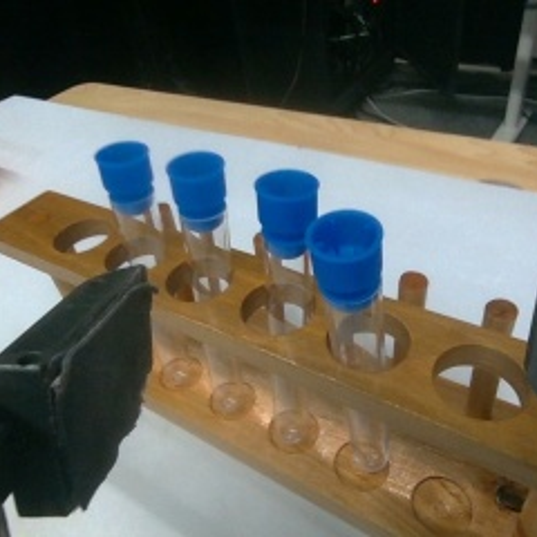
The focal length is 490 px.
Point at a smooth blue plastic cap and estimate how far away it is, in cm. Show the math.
Location: (198, 168)
Endpoints: (195, 153), (195, 229)
Apparent span = 229 - 153 = 76 px
Physical span ≈ 2.2 cm
Distance from the camera = focal length × physical span / apparent span = 490 × 2.2 / 76 = 14.2 cm
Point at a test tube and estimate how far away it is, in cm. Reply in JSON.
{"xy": [345, 233], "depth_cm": 10.7}
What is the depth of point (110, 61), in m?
1.51
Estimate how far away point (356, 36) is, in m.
1.75
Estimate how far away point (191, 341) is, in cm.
23.2
